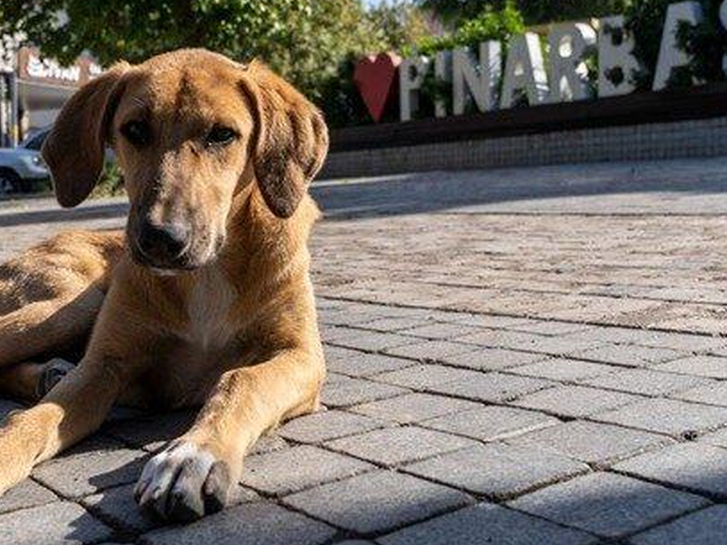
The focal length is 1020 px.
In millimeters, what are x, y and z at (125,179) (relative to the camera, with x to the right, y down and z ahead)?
(-822, -321, 3497)

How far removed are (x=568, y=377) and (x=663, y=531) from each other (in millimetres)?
1575

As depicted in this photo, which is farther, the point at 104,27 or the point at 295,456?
the point at 104,27

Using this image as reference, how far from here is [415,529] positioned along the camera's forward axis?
2406mm

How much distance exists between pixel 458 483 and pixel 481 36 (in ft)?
68.8

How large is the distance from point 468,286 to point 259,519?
4.05 meters

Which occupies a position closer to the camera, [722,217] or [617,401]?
[617,401]

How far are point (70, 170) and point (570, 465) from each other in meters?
2.12

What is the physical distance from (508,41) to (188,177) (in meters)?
19.3

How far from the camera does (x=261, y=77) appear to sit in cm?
382

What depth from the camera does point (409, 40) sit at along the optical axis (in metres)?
48.6

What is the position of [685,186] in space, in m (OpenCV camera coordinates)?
(3.67, -0.98, 11.98)

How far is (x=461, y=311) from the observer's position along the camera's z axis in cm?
557

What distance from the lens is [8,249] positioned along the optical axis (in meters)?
11.0

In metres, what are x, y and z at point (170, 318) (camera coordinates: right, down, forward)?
(-0.69, 0.17, 3.65)

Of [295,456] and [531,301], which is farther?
[531,301]

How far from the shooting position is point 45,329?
412 cm

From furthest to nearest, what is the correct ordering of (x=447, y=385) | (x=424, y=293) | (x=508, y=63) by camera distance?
(x=508, y=63) → (x=424, y=293) → (x=447, y=385)

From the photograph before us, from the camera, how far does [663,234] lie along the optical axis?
7971mm

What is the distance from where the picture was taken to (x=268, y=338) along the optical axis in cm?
362

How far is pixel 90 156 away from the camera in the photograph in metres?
3.77

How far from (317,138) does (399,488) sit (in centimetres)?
157

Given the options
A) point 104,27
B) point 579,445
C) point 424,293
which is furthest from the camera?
point 104,27
